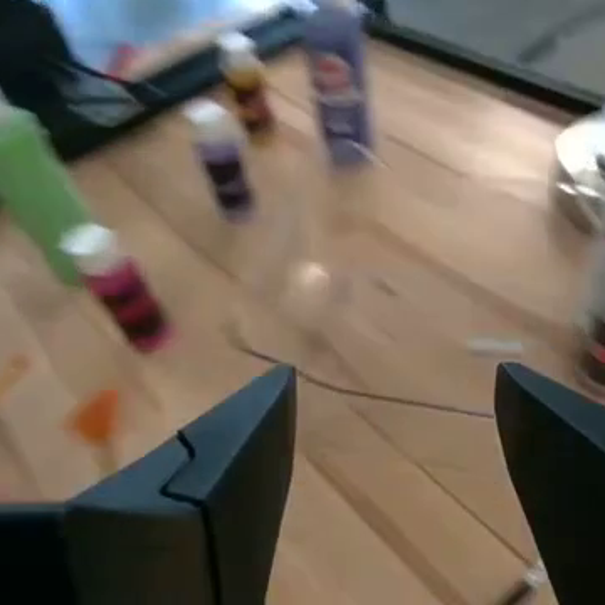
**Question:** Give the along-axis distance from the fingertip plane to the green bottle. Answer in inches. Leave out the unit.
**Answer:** 10.7

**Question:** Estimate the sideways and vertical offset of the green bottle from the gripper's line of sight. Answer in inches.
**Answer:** 9.6 to the left, then 1.1 up

